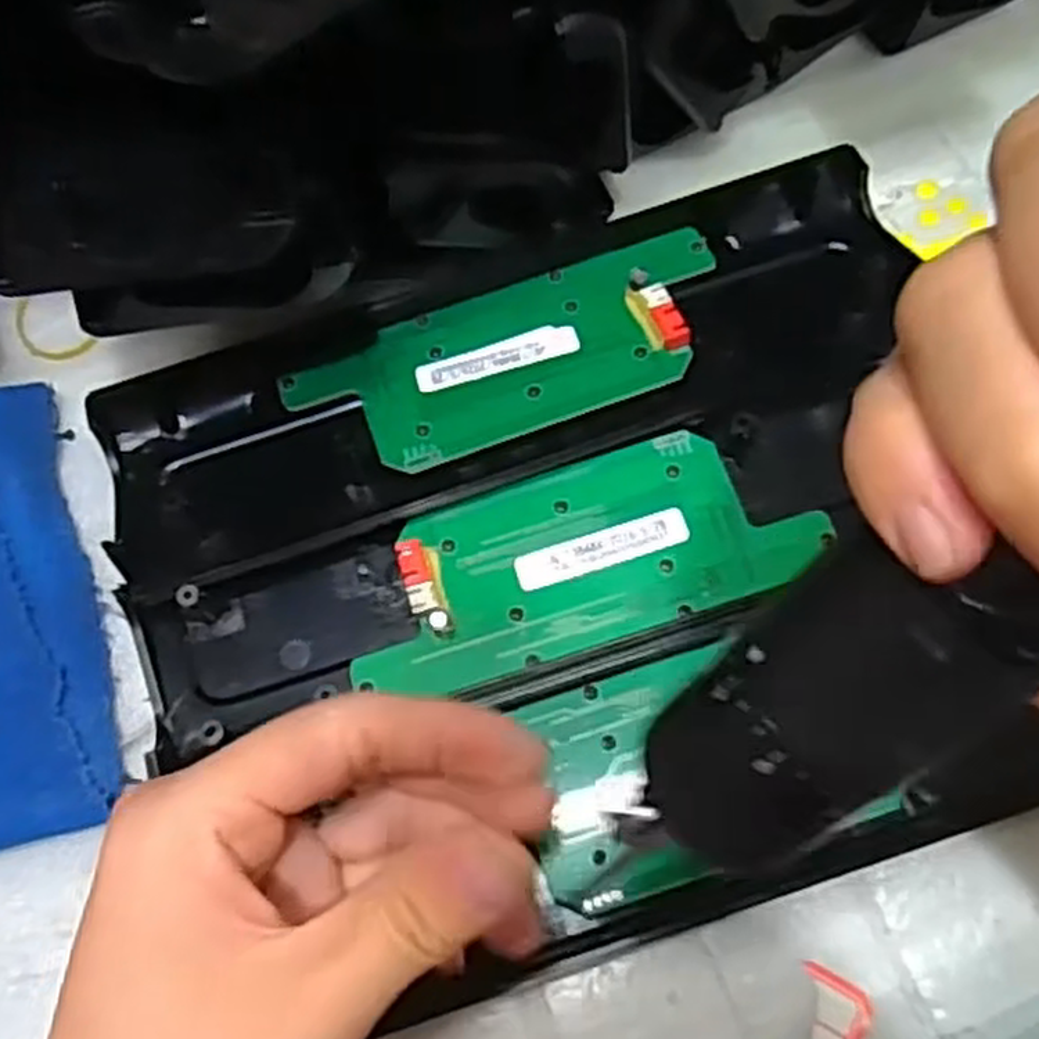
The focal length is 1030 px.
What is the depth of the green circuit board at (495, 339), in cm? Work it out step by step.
Edge pixels: (285, 407), (715, 256)
True span ≈ 13.5 cm
Apparent span = sqrt((715 - 285)^2 + (407 - 256)^2) = 456 px
Depth = focal length * true span / apparent span = 1030 * 13.5 / 456 = 30.5 cm
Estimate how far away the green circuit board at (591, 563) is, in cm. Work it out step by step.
Edge pixels: (349, 672), (829, 515)
True span ≈ 14.0 cm
Apparent span = sqrt((829 - 349)^2 + (672 - 515)^2) = 505 px
Depth = focal length * true span / apparent span = 1030 * 14.0 / 505 = 28.6 cm
